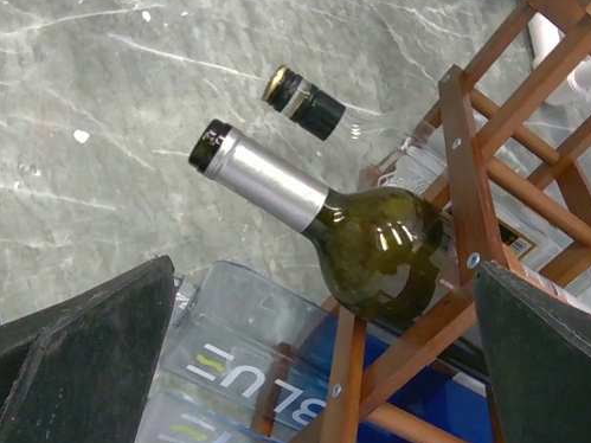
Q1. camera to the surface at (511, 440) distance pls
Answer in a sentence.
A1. It's about 11.3 cm away.

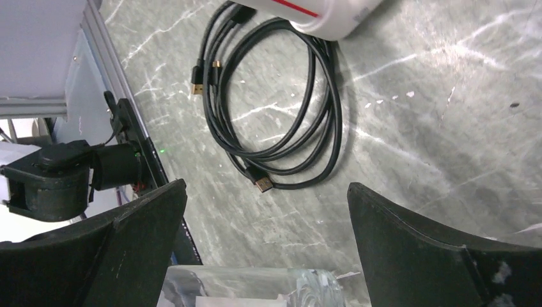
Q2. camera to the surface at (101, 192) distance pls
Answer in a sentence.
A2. It's about 56.3 cm away.

